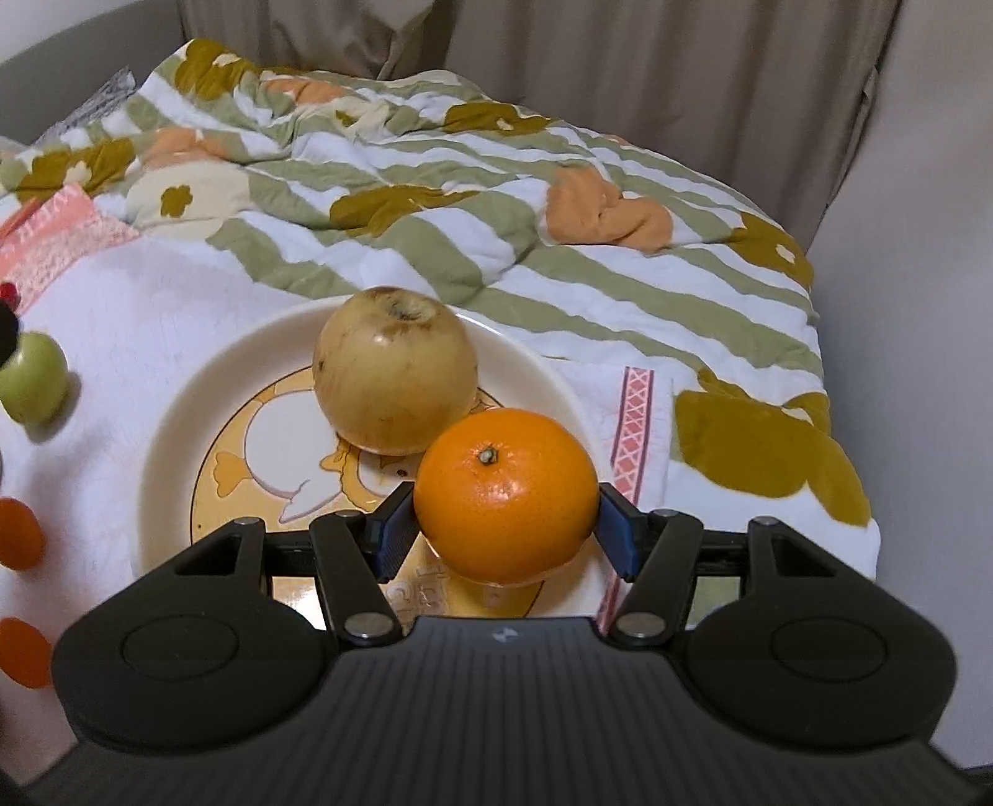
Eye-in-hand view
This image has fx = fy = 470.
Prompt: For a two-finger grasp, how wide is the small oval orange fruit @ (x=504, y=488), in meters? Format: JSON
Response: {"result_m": 0.050}

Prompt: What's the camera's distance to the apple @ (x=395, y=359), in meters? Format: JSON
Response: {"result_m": 0.169}

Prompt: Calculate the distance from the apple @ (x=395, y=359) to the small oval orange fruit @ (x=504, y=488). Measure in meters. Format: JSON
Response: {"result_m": 0.076}

